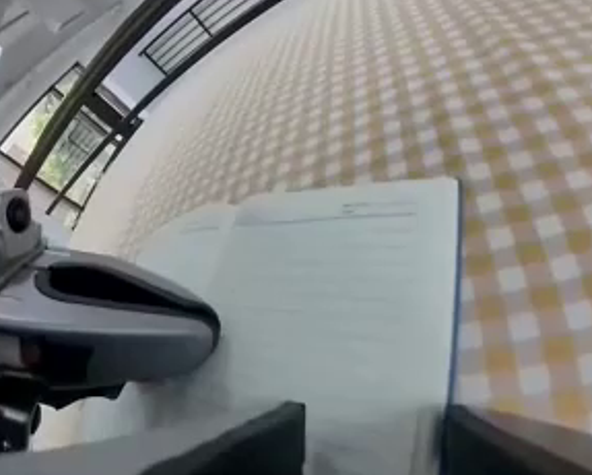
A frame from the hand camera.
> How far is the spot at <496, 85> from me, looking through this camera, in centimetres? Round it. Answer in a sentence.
Relative to the camera, the spot at <496, 85> sits at a depth of 15 centimetres.
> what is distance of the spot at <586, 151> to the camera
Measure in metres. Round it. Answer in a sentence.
In this image, the depth of the spot at <586, 151> is roughly 0.10 metres.
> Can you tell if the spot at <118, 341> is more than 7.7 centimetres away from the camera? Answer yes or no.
yes
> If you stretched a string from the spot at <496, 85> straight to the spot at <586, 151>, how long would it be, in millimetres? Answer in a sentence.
The actual distance between the spot at <496, 85> and the spot at <586, 151> is close to 75 millimetres.
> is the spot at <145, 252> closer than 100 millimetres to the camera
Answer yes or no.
no
